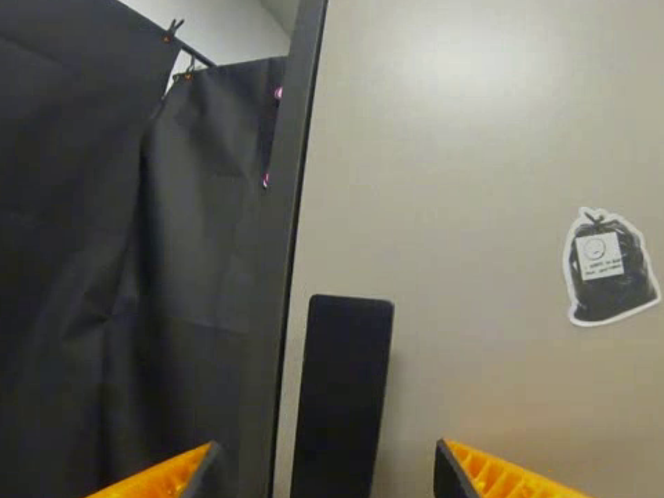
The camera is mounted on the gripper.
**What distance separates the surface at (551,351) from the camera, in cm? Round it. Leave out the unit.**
16

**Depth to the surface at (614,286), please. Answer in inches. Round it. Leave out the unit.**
6

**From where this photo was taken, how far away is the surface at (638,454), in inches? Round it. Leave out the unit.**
5

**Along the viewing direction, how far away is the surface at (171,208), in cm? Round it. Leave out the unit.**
88

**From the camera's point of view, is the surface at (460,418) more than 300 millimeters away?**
no

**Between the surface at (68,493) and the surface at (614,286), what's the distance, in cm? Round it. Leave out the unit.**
98

